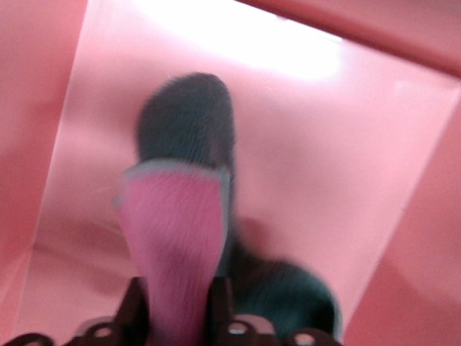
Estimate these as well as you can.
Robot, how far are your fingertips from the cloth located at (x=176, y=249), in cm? 3.8 cm
